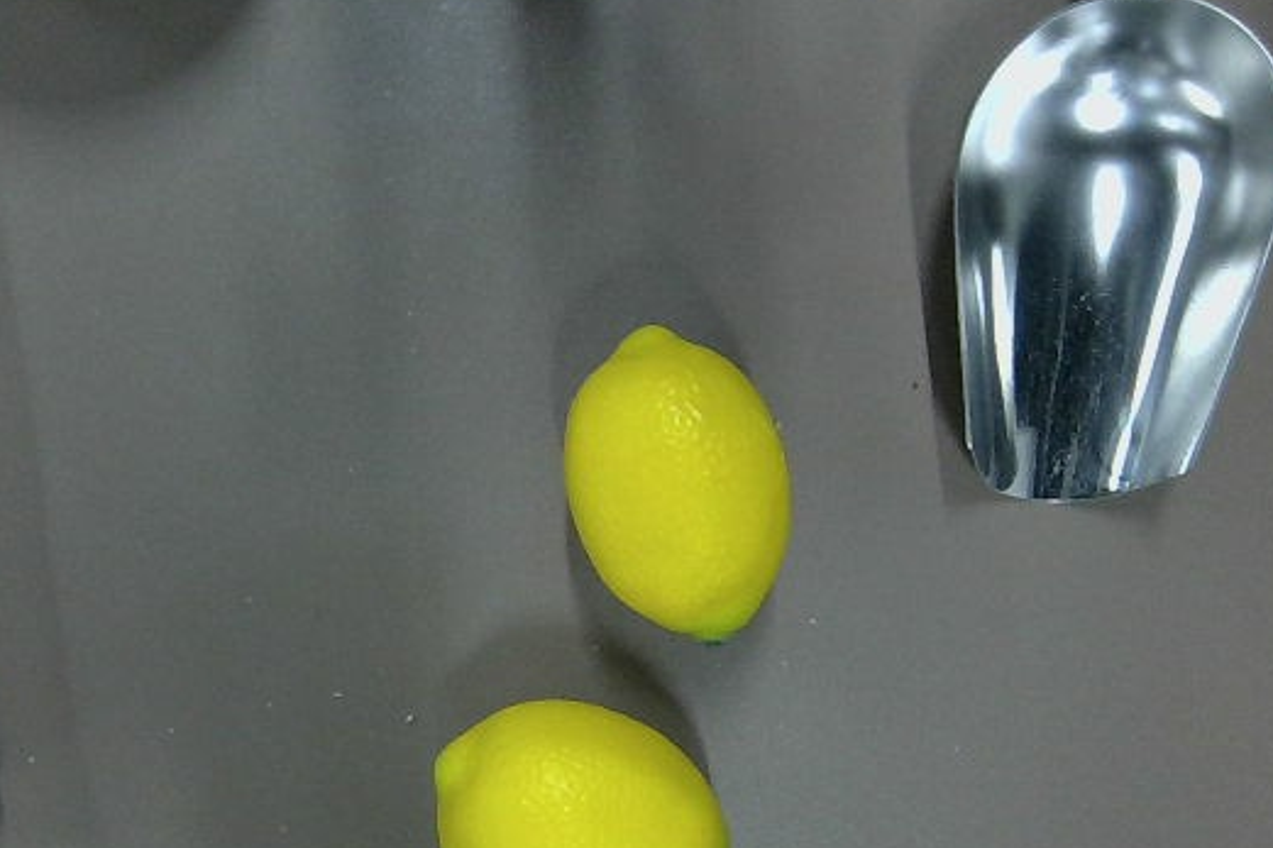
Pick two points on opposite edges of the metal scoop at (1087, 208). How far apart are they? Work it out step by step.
Actual size ≈ 9.4 cm
Edges: (959, 166), (1261, 266)
Apparent size = sqrt((1261 - 959)^2 + (266 - 166)^2) = 318 px
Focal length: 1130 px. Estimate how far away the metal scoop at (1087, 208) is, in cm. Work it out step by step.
Distance from the camera = focal length * actual size / apparent size = 1130 * 9.4 / 318 = 33.4 cm
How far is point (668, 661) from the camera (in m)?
0.366
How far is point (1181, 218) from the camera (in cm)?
33.7
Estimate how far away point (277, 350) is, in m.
0.370
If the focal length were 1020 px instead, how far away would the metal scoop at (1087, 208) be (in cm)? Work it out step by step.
Distance from the camera = focal length * actual size / apparent size = 1020 * 9.4 / 318 = 30.2 cm
